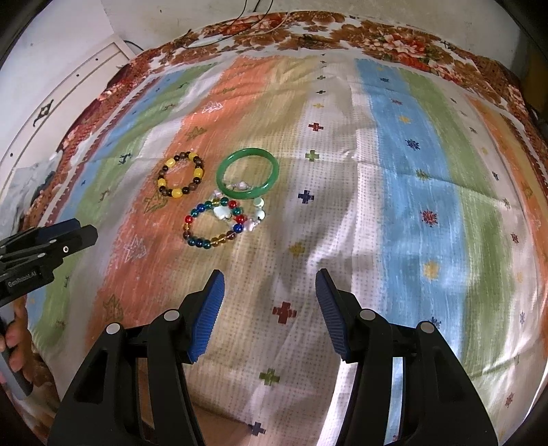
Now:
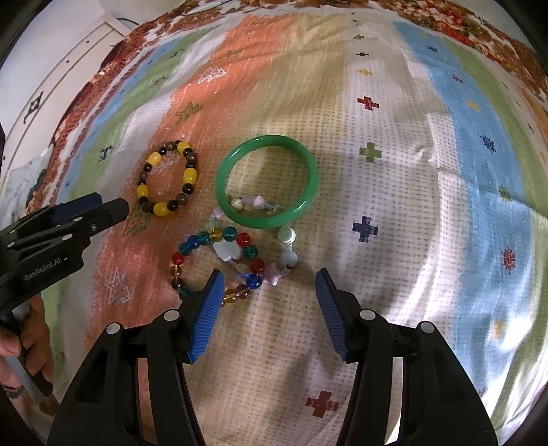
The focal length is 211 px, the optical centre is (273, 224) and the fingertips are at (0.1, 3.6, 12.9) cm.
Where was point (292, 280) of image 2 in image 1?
[261, 227]
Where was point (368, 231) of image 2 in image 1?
[307, 197]
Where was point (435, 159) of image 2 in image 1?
[357, 156]
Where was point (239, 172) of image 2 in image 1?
[231, 170]
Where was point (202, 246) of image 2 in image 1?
[206, 209]
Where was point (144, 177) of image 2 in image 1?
[162, 174]
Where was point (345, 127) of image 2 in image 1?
[297, 142]
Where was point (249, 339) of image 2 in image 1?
[233, 265]
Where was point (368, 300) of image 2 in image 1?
[309, 236]
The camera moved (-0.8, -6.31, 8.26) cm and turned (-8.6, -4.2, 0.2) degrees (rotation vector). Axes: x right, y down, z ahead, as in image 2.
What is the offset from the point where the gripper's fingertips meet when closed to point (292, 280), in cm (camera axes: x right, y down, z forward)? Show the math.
Match in image 1: (261, 227)
Lens distortion: small
Without the rotation = (261, 227) rotated by (8.6, 4.2, -0.2) degrees = (276, 195)
Parallax in y = 195 − 280 = -85 px
Pixels from centre = 195 − 224 = -29 px
Depth = (focal length × move down − pixels from centre × move ahead) / parallax = (211 × (-6.31) − (-29) × 8.26) / (-85) = (-1331.41 − (-239.54)) / (-85) = -1091.87 / (-85) = 12.8 cm
Right of the camera = (x − centre x) × depth / focal length = (292 − 273) × 12.8 / 211 = 1.2 cm
Down from the camera = (y − centre y) × depth / focal length = (280 − 224) × 12.8 / 211 = 3.4 cm
From the fingertips = (right, down, depth) − fingertips = (1.2, 3.4, 12.8) − (0.1, 3.6, 12.9) = (1.1, -0.2, -0.1) cm
Is that point where the fingertips would close? yes
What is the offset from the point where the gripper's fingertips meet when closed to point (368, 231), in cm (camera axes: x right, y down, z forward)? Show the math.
Match in image 1: (307, 197)
Lens distortion: small
Without the rotation = (307, 197) rotated by (8.6, 4.2, -0.2) degrees = (324, 163)
Parallax in y = 163 − 231 = -68 px
Pixels from centre = 163 − 224 = -61 px
Depth = (focal length × move down − pixels from centre × move ahead) / parallax = (211 × (-6.31) − (-61) × 8.26) / (-68) = (-1331.41 − (-503.86)) / (-68) = -827.55 / (-68) = 12.2 cm
Right of the camera ≈ 5.8 cm
Down from the camera ≈ 0.4 cm
From the fingertips = (right, down, depth) − fingertips = (5.8, 0.4, 12.2) − (0.1, 3.6, 12.9) = (5.7, -3.2, -0.7) cm
Is that point where the fingertips would close? no
